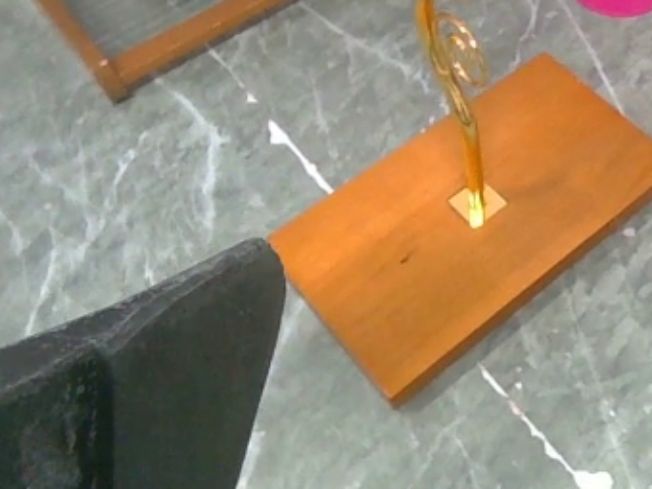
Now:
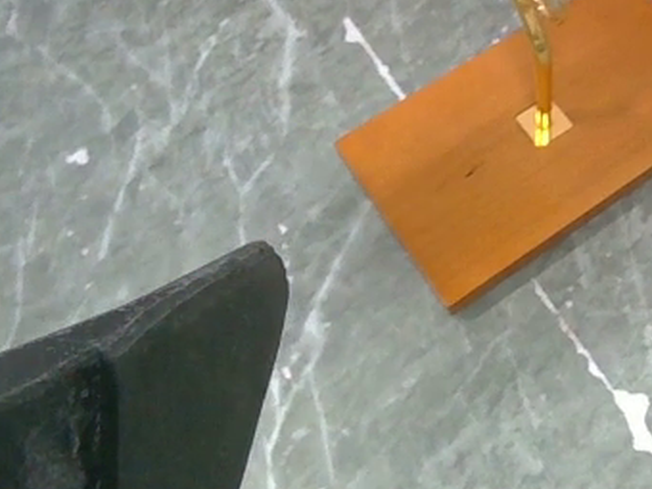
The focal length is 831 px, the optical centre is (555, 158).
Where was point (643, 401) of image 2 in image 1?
[605, 480]
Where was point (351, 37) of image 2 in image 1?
[277, 139]
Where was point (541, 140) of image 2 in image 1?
[476, 221]
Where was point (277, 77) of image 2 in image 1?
[200, 184]
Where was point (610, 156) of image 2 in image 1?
[548, 229]
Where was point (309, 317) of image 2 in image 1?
hidden
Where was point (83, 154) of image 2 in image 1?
out of view
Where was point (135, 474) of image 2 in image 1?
on the gripper
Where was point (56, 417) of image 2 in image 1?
on the gripper
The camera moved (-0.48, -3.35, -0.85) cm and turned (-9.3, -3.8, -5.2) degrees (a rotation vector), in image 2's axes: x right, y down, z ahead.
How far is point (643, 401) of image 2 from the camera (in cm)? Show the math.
Match in image 1: (605, 480)
Lens distortion: small
Without the rotation = (605, 480) rotated by (9.3, 3.8, 5.2) degrees = (635, 340)
Disparity in y = 340 - 401 = -61 px
Pixels from centre = 340 - 158 = 182 px
Depth = (focal length * move down - pixels from centre * move ahead) / disparity = (831 * (-3.35) - 182 * (-0.85)) / (-61) = (-2783.85 - (-154.7)) / (-61) = -2629.15 / (-61) = 43.1 cm
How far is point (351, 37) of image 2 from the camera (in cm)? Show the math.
Match in image 1: (277, 139)
Lens distortion: small
Without the rotation = (277, 139) rotated by (9.3, 3.8, 5.2) degrees = (341, -19)
Disparity in y = -19 - 37 = -56 px
Pixels from centre = -19 - 158 = -177 px
Depth = (focal length * move down - pixels from centre * move ahead) / disparity = (831 * (-3.35) - (-177) * (-0.85)) / (-56) = (-2783.85 - 150.45) / (-56) = -2934.3 / (-56) = 52.4 cm
